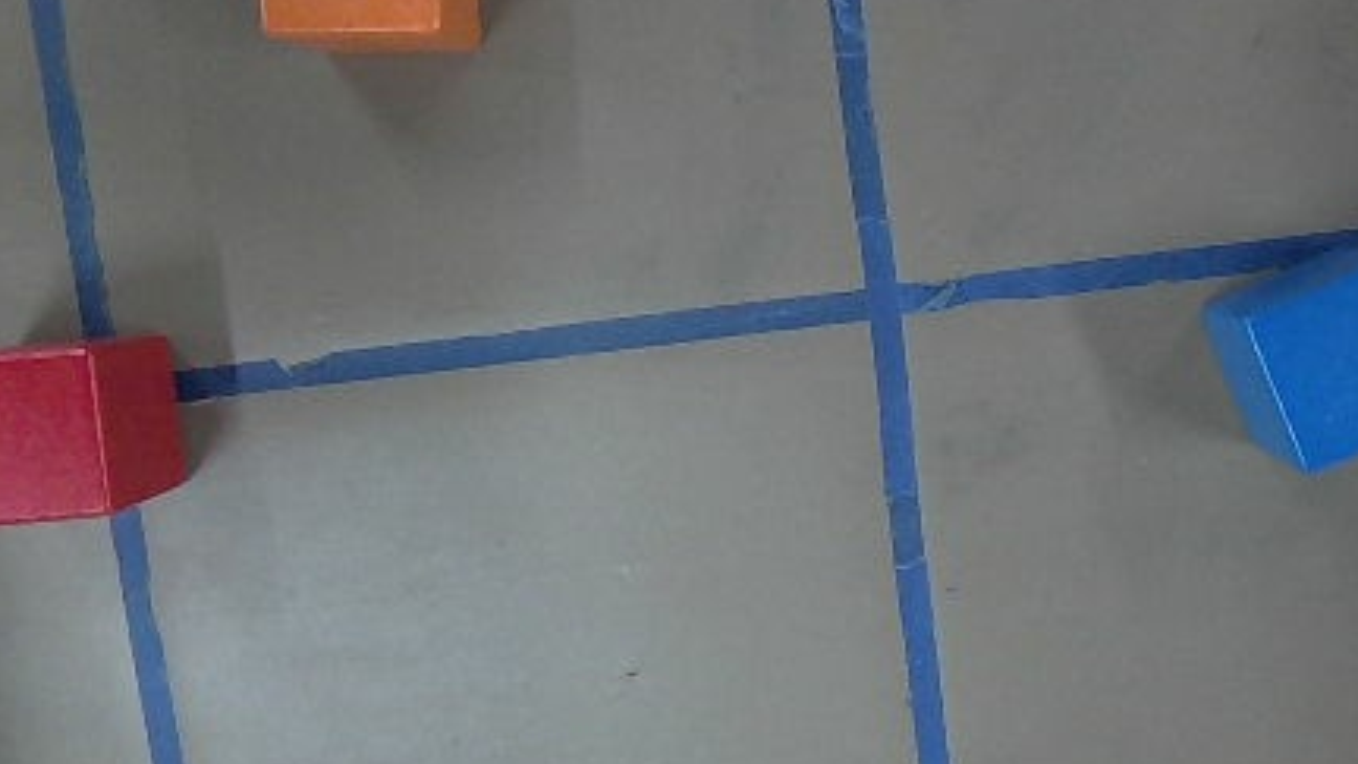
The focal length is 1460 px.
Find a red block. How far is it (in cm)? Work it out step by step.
Position in the image: (55, 429)
Edges: (48, 348), (66, 517)
Apparent span = √((66 − 48)² + (517 − 348)²) = 170 px
Physical span ≈ 4.8 cm
Distance = focal length × physical span ÷ apparent span = 1460 × 4.8 ÷ 170 = 41.2 cm
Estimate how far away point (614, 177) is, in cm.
45.2
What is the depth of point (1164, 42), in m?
0.447
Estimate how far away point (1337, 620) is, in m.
0.469
